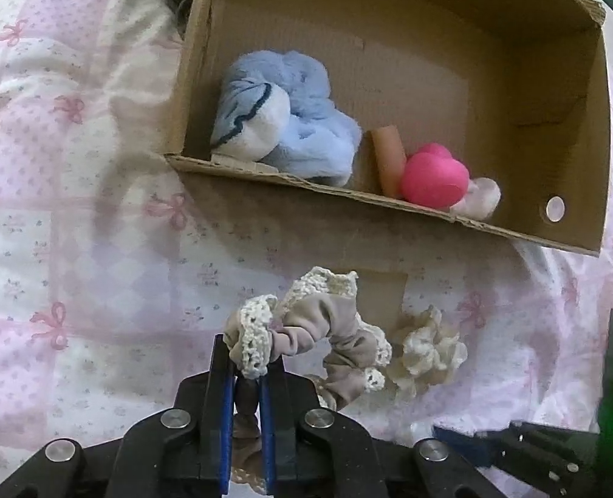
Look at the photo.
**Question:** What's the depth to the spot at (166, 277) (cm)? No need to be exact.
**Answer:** 17cm

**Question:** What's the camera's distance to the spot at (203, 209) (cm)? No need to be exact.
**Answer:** 19cm

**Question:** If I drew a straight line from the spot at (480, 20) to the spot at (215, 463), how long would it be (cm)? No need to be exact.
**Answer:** 34cm

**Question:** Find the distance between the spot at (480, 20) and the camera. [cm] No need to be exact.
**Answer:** 25cm

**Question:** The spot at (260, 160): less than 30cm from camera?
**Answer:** Yes

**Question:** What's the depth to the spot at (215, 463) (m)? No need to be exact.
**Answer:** 0.07m

